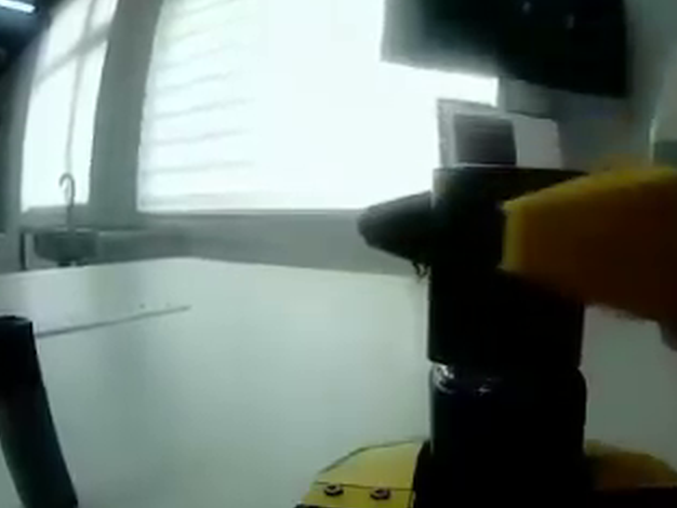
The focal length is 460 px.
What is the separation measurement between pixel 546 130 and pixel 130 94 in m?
2.136

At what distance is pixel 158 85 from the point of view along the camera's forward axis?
6.768ft

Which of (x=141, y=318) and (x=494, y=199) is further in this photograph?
(x=141, y=318)

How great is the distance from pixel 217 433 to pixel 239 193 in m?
1.553

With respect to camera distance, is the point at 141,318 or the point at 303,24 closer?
the point at 141,318

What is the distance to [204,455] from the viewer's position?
22.0cm

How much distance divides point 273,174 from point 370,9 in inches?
25.96

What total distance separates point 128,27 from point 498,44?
2.361 m

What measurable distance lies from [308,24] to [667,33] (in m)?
1.206

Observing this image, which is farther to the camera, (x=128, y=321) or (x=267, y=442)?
(x=128, y=321)

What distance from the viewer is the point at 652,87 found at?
914mm

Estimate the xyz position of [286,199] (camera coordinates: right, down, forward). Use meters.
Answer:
(-0.187, -0.186, 1.600)

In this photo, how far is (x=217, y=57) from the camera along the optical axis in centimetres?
181.5

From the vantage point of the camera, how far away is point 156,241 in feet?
5.914

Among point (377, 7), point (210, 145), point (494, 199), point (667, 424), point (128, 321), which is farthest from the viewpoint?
point (210, 145)

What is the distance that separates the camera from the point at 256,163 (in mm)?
1677

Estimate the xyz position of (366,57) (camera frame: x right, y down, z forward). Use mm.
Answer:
(62, -638, 1406)

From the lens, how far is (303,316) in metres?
0.570

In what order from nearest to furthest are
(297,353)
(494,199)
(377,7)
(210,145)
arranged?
(494,199) → (297,353) → (377,7) → (210,145)

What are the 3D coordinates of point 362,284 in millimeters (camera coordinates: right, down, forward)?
(43, 54, 831)

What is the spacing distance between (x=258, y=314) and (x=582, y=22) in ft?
3.219

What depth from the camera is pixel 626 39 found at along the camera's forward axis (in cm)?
94.0

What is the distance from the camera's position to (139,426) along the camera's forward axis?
0.249 metres
